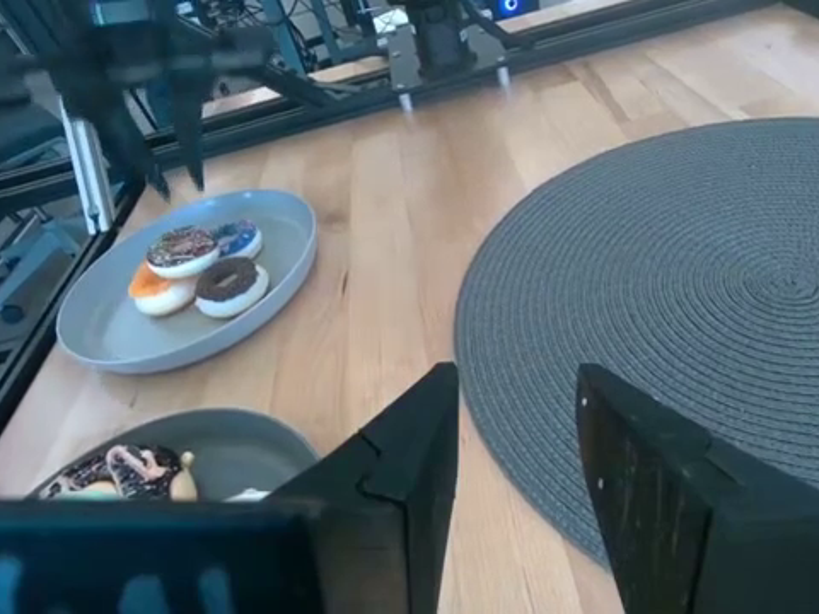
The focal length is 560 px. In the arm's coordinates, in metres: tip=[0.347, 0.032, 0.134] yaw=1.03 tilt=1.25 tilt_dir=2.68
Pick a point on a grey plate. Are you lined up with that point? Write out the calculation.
Grey plate: pixel (123, 341)
Spot straight below the gripper: below the picture
Error right in the picture ≈ -0.286 m
Error up in the picture ≈ 0.208 m
Picture right, in the arm's axes = (cos(yaw), sin(yaw)) = (cos(1.03), sin(1.03)) = (0.515, 0.857)
Picture up, in the arm's axes = (-sin(yaw), cos(yaw)) = (-0.857, 0.515)
Move = error right · picture right + error up · picture up = -0.286 · (0.515, 0.857) + 0.208 · (-0.857, 0.515) = (-0.326, -0.138) m
Goal = tip + move = (0.347, 0.032) + (-0.326, -0.138) = (0.021, -0.106) m
Distance to move = √((-0.326)² + (-0.138)²) = 0.354 m
Lined up (within 0.02 m)? 0.354 ≥ 0.02, so no
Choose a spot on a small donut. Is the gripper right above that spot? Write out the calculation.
Small donut: pixel (161, 295)
Spot straight below the gripper: below the picture
Error right in the picture ≈ -0.255 m
Error up in the picture ≈ 0.229 m
Picture right, in the arm's axes = (cos(yaw), sin(yaw)) = (cos(1.03), sin(1.03)) = (0.515, 0.857)
Picture up, in the arm's axes = (-sin(yaw), cos(yaw)) = (-0.857, 0.515)
Move = error right · picture right + error up · picture up = -0.255 · (0.515, 0.857) + 0.229 · (-0.857, 0.515) = (-0.328, -0.101) m
Goal = tip + move = (0.347, 0.032) + (-0.328, -0.101) = (0.019, -0.069) m
Distance to move = √((-0.328)² + (-0.101)²) = 0.343 m
Lined up (within 0.02 m)? 0.343 ≥ 0.02, so no
